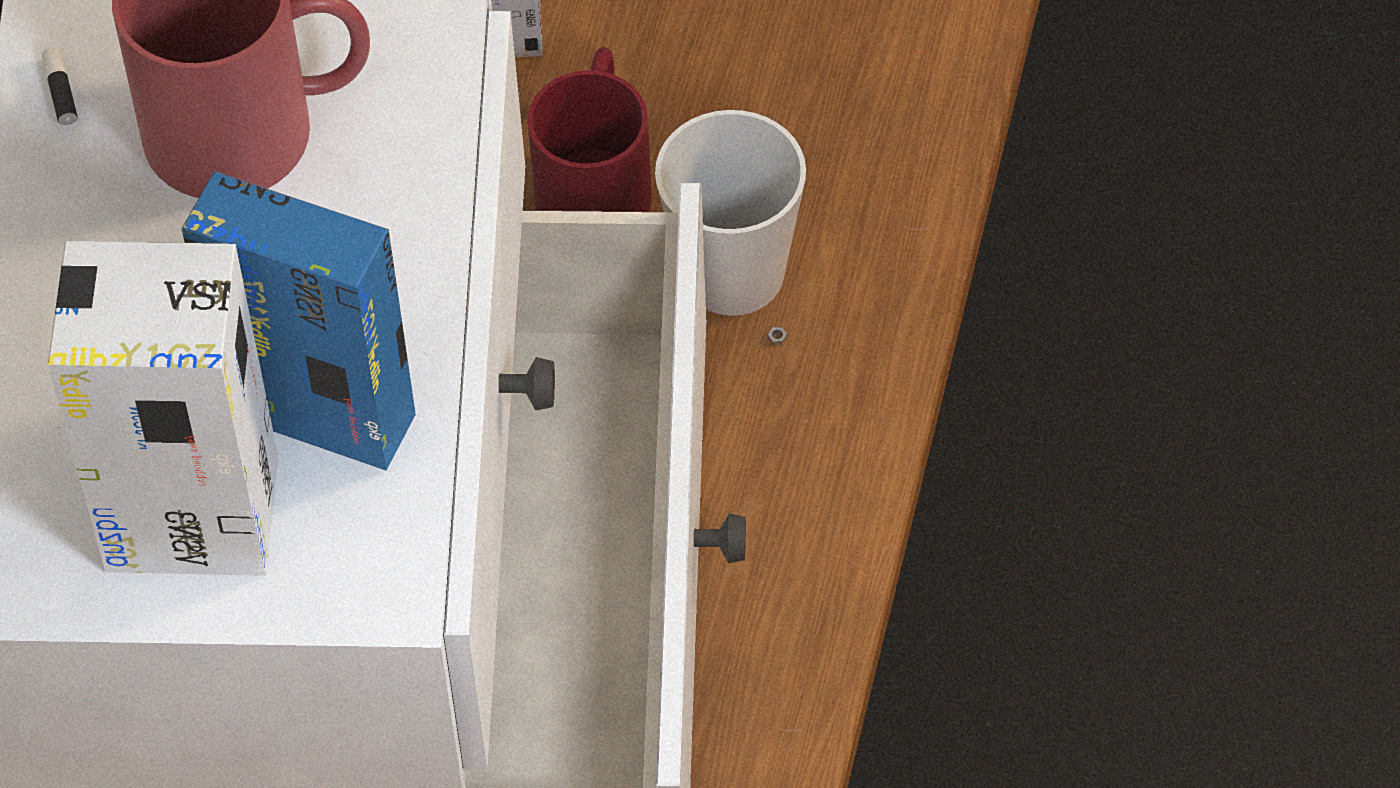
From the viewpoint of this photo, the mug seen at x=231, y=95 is 6.9 ft away.
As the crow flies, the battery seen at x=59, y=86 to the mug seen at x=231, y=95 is 0.5 ft.
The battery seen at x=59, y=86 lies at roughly 7.2 ft from the camera.
